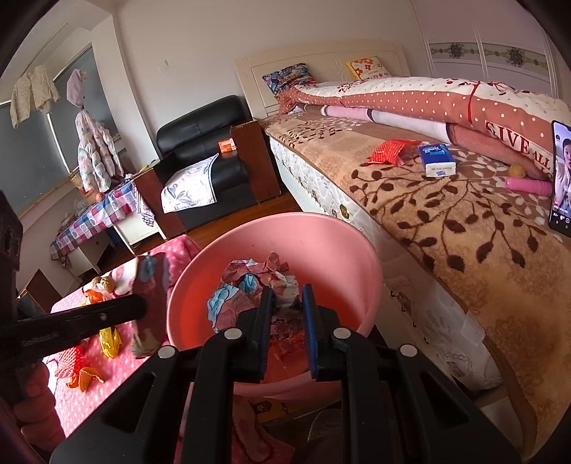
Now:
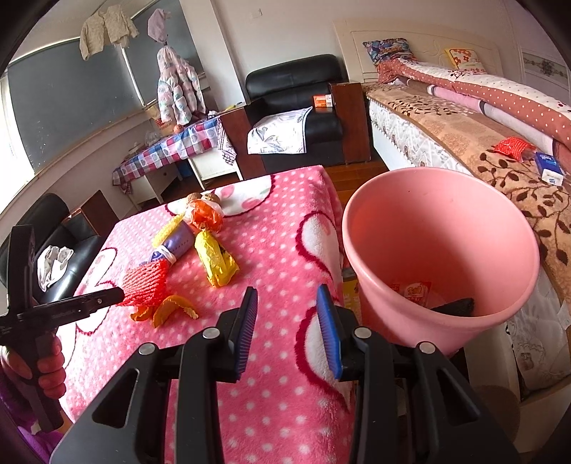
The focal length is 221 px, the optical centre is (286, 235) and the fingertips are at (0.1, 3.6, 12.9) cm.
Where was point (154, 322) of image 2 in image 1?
[80, 388]
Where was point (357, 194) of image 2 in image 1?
[186, 268]
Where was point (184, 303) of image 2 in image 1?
[93, 372]
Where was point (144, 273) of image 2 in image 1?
[67, 352]
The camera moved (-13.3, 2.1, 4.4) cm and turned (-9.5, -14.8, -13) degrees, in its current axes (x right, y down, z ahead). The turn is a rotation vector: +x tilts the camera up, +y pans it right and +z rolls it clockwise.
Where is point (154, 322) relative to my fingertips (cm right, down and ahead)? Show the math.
Same point in image 1: (80, 388)
Lens distortion: too large to triangulate
Depth ≈ 20.0 cm
Right of the camera ≈ -14.8 cm
Down from the camera ≈ 9.7 cm
From the fingertips = (right, down, depth) − fingertips = (-14.8, 9.7, 20.0) − (0.1, 3.6, 12.9) = (-14.9, 6.1, 7.1) cm
Between the fingers? no
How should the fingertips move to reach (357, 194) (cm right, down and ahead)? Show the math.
Same point in image 1: (186, 268)
Lens distortion: too large to triangulate
Depth ≈ 23.2 cm
Right of the camera ≈ 7.8 cm
Down from the camera ≈ -4.5 cm
From the fingertips = (right, down, depth) − fingertips = (7.8, -4.5, 23.2) − (0.1, 3.6, 12.9) = (7.7, -8.1, 10.3) cm
Between the fingers? no
